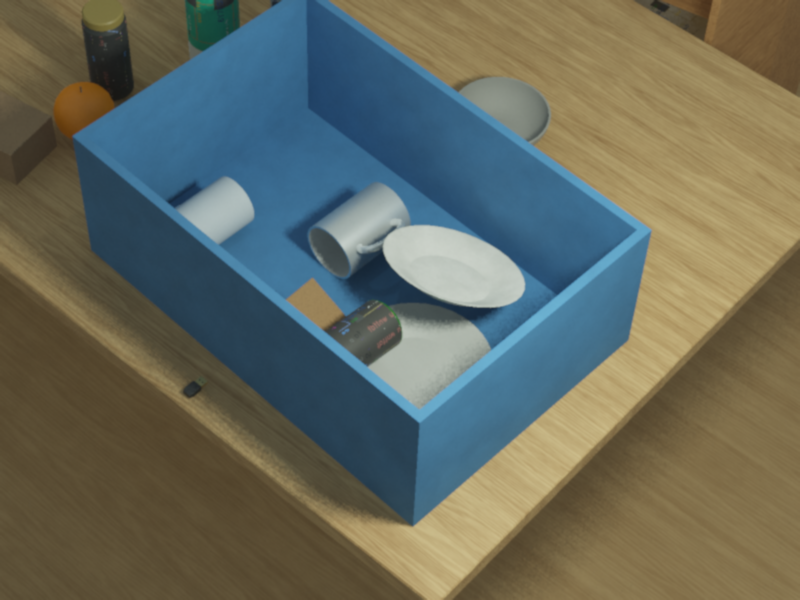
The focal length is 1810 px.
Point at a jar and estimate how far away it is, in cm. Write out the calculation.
Pixel: (107, 47)
Opposite edges: (86, 52), (129, 47)
Size in the image = √((129 - 86)² + (52 - 47)²) = 43 px
True size ≈ 6.0 cm
Distance from the camera = focal length · true size / size in the image = 1810 · 6.0 / 43 = 252.6 cm
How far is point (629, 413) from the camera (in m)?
2.284
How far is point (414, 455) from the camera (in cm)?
204.5
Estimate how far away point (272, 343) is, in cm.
215.5
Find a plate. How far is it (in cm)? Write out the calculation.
Pixel: (453, 266)
Opposite edges: (384, 244), (523, 290)
Size in the image = √((523 - 384)² + (290 - 244)²) = 146 px
True size ≈ 18.5 cm
Distance from the camera = focal length · true size / size in the image = 1810 · 18.5 / 146 = 229.3 cm
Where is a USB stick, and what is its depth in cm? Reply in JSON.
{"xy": [194, 387], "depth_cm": 226.8}
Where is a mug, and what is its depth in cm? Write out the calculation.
Pixel: (357, 230)
Opposite edges: (318, 260), (400, 199)
Size in the image = √((400 - 318)² + (260 - 199)²) = 102 px
True size ≈ 13.7 cm
Distance from the camera = focal length · true size / size in the image = 1810 · 13.7 / 102 = 243.1 cm
